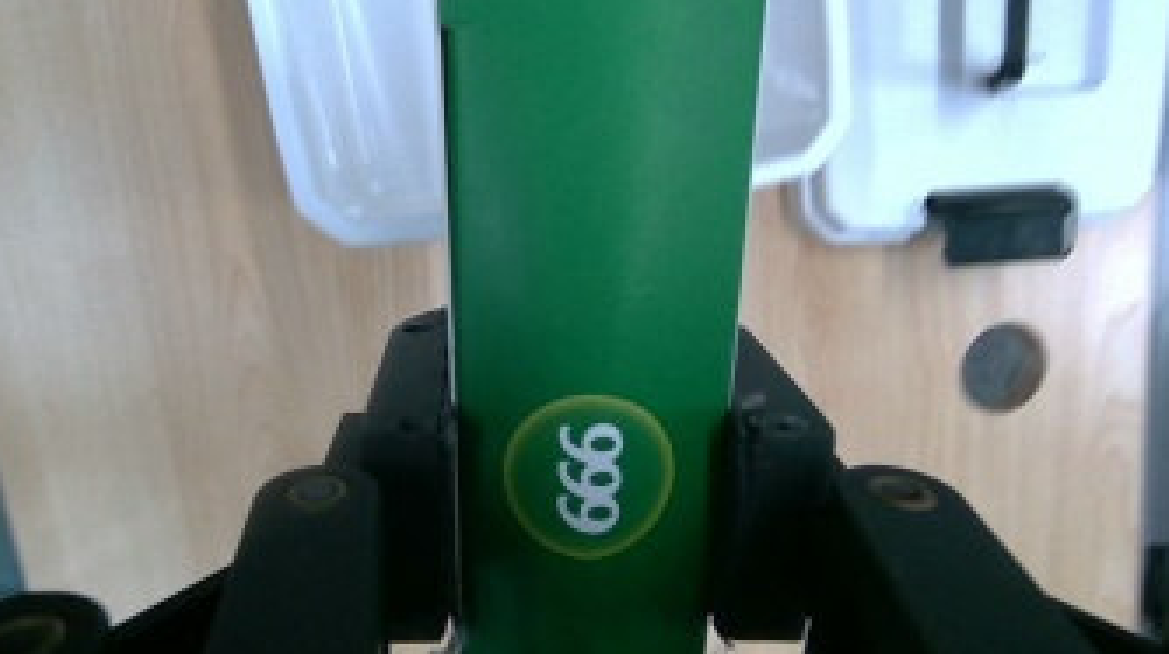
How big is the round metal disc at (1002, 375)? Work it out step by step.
Physical size ≈ 4.8 cm
Edge pixels: (1002, 323), (1002, 410)
Size in the image = 410 - 323 = 87 px
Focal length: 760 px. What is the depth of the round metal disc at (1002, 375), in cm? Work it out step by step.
Depth = focal length × physical size / size in the image = 760 × 4.8 / 87 = 41.9 cm
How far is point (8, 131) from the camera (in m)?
0.333
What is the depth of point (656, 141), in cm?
7.2
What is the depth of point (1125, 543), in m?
0.428
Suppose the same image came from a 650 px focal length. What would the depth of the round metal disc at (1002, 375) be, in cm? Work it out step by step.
Depth = focal length × physical size / size in the image = 650 × 4.8 / 87 = 35.9 cm
